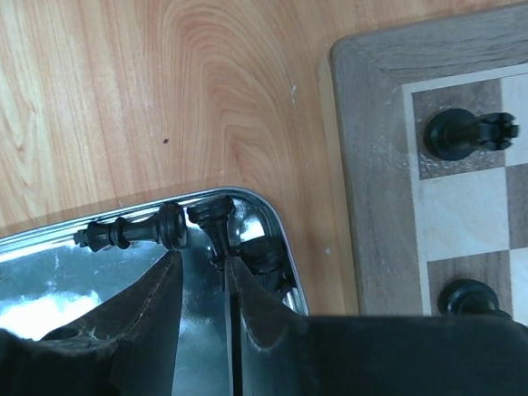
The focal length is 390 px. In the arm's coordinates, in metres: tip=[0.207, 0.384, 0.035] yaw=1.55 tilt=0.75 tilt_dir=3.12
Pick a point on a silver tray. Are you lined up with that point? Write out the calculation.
Silver tray: pixel (44, 280)
Where the gripper would land if lowered vertically: (204, 251)
Error right in the picture ≈ -0.073 m
Error up in the picture ≈ -0.014 m
Picture right, in the arm's axes = (cos(yaw), sin(yaw)) = (cos(1.55), sin(1.55)) = (0.021, 1.000)
Picture up, in the arm's axes = (-sin(yaw), cos(yaw)) = (-1.000, 0.021)
Move = error right · picture right + error up · picture up = -0.073 · (0.021, 1.000) + (-0.014) · (-1.000, 0.021) = (0.012, -0.073) m
New position = tip + move = (0.207, 0.384) + (0.012, -0.073) = (0.219, 0.311) m
Length of the move = √(0.012² + (-0.073)²) = 0.074 m
Lined up (within 0.02 m)? 0.074 ≥ 0.02, so no
